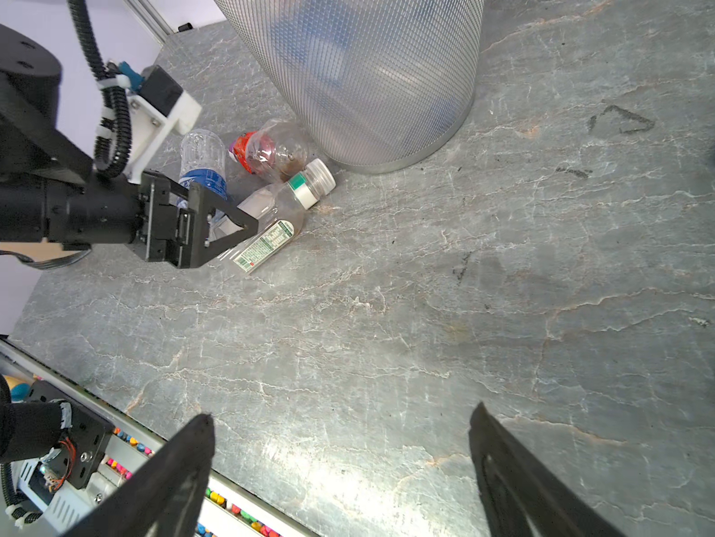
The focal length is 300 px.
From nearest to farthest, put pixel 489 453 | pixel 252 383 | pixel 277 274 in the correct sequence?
pixel 489 453
pixel 252 383
pixel 277 274

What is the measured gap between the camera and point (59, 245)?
0.719ft

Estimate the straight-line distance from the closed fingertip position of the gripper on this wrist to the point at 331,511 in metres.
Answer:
0.236

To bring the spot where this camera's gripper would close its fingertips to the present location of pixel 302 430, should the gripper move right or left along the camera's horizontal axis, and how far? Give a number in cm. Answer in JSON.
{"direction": "left", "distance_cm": 4.9}

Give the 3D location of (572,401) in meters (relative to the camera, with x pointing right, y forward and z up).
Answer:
(0.165, 0.246, -0.096)

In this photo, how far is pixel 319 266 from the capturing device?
356 millimetres

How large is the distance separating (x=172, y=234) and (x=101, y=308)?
0.349 meters

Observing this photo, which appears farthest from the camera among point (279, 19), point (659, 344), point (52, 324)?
point (52, 324)

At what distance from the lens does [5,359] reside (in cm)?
50.4

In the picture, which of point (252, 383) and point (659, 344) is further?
point (252, 383)

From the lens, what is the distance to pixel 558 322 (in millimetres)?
265

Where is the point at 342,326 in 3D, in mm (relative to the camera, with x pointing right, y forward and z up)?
(-16, 323, -57)

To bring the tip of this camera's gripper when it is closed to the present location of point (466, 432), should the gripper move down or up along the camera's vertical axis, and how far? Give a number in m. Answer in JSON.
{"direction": "down", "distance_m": 0.080}

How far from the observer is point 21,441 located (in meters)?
0.341

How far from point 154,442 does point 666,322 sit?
515mm

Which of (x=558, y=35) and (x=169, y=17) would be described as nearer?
(x=558, y=35)

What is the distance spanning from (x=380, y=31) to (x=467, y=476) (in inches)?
12.79

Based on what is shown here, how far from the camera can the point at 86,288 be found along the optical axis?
1.610 feet

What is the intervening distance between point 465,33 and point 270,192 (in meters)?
0.242

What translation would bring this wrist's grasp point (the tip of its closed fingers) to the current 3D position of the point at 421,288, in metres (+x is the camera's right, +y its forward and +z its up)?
(0.070, 0.214, 0.029)

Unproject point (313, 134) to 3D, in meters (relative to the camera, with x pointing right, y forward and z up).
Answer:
(-0.053, 0.350, 0.149)

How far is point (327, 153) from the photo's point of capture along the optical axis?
373 millimetres

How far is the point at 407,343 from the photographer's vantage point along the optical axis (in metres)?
0.297

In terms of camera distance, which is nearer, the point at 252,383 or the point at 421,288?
the point at 421,288

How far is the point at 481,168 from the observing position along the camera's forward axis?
0.329 m

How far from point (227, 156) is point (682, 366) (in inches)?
22.23

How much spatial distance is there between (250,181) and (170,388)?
0.283 m
